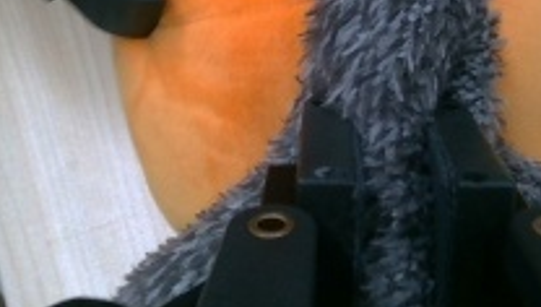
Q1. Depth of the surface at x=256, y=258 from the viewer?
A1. 6.4 centimetres

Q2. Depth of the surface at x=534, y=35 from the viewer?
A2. 11.1 centimetres

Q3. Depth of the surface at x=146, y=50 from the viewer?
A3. 14.3 centimetres

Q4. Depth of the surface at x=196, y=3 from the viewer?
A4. 13.4 centimetres

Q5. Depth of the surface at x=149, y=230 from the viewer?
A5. 21.3 centimetres

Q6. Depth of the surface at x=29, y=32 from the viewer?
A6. 25.1 centimetres

